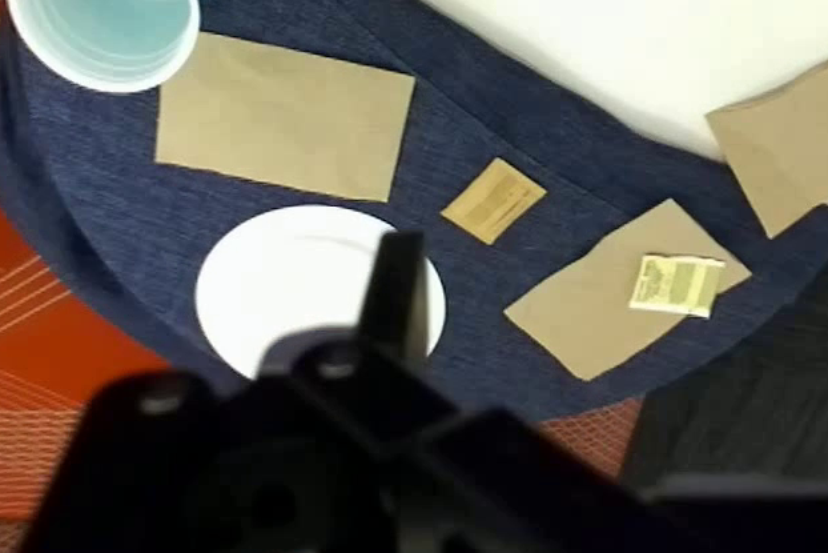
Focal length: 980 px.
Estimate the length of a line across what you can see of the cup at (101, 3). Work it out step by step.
True size ≈ 10.1 cm
Edges: (7, 3), (199, 3)
Apparent size = 199 - 7 = 192 px
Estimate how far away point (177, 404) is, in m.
0.105
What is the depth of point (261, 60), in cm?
65.0
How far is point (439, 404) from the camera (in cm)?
10.6
